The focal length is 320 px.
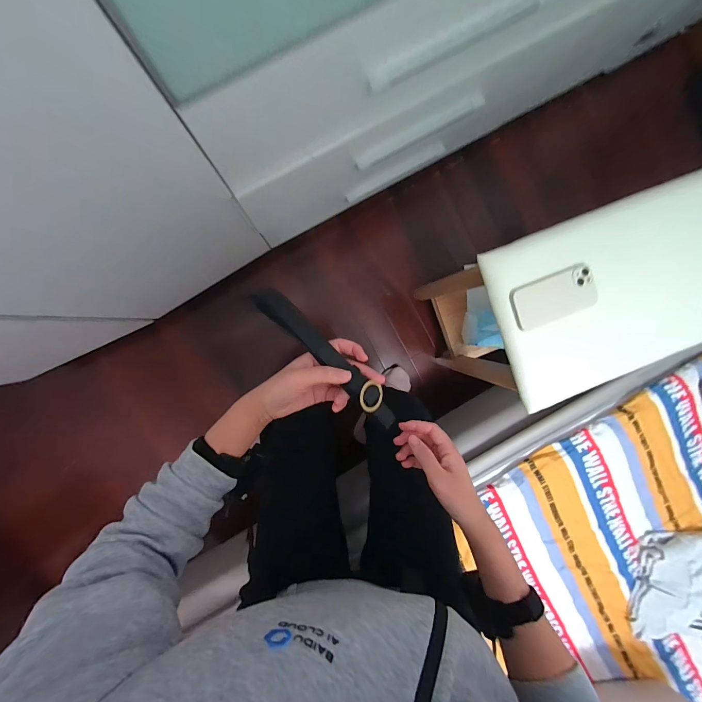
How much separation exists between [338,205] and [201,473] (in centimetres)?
77.9

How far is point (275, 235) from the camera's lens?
0.894 m

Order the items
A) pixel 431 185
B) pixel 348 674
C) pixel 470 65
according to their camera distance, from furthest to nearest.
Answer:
pixel 431 185 → pixel 470 65 → pixel 348 674

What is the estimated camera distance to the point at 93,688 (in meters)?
0.179

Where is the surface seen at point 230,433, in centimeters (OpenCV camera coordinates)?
(-14.8, 10.1, 39.5)

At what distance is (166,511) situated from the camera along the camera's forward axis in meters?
0.352

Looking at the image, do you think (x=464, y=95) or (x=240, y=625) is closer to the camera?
(x=240, y=625)

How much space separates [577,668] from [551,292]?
1.645 ft

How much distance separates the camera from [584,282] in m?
0.560

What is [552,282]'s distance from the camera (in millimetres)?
552

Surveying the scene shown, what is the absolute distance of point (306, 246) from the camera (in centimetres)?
106.3

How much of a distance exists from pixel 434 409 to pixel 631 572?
0.613 m

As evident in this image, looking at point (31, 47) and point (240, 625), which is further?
point (31, 47)

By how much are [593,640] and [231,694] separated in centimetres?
98.7

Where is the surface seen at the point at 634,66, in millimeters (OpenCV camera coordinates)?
(1040, -1045, 1186)

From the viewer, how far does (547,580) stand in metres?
0.719

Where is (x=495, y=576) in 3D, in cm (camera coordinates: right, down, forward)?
(17.0, 26.5, 37.2)

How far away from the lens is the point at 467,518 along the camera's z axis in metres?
0.390

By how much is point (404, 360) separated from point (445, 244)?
0.398 metres

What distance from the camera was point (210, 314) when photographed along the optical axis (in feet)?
3.547

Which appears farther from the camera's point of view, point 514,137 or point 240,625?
point 514,137

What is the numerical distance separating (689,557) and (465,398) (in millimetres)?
593

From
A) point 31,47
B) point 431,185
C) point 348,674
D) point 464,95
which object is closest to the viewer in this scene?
point 348,674
